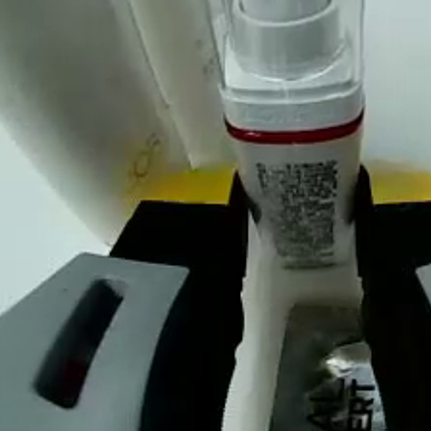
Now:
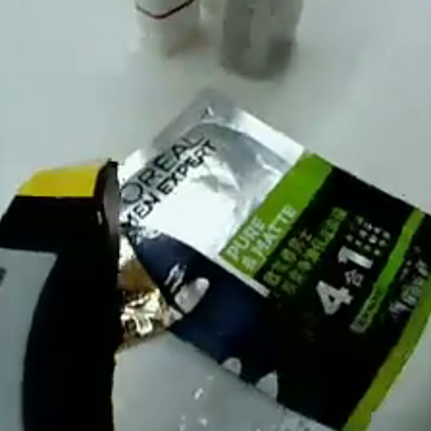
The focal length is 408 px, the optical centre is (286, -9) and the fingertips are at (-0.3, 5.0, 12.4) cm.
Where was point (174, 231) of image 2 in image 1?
out of view
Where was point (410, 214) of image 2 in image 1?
out of view
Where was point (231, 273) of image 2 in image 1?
out of view
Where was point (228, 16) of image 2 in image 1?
[282, 218]
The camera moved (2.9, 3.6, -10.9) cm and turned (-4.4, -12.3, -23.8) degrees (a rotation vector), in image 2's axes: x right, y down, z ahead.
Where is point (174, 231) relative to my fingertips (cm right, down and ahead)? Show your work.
Match in image 1: out of view, so can't triangulate
Estimated depth ≈ 14.7 cm
Right of the camera ≈ -4.8 cm
Down from the camera ≈ 10.2 cm
Offset = (right, down, depth) - fingertips = (-4.8, 10.2, 14.7) - (-0.3, 5.0, 12.4) = (-4.5, 5.2, 2.3) cm
Between the fingers? no
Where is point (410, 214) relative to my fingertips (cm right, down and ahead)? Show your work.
Match in image 1: out of view, so can't triangulate
Estimated depth ≈ 17.3 cm
Right of the camera ≈ 6.1 cm
Down from the camera ≈ 11.0 cm
Offset = (right, down, depth) - fingertips = (6.1, 11.0, 17.3) - (-0.3, 5.0, 12.4) = (6.4, 6.0, 4.9) cm
Between the fingers? no
